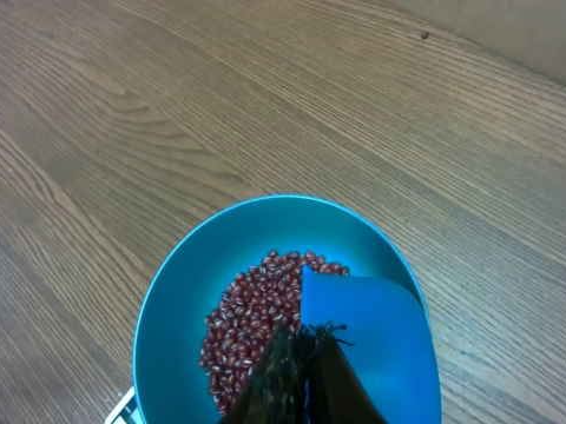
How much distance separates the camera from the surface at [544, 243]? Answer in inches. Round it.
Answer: Maybe 11 in.
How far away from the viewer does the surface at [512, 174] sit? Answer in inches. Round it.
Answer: Estimated at 12 in.
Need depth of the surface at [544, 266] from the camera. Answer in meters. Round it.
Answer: 0.28 m, roughly.
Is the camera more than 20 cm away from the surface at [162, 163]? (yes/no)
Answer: yes
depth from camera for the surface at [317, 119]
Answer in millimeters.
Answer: Depth: 374 mm.
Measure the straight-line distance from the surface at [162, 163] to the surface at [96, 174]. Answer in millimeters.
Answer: Somewhere around 71 mm.
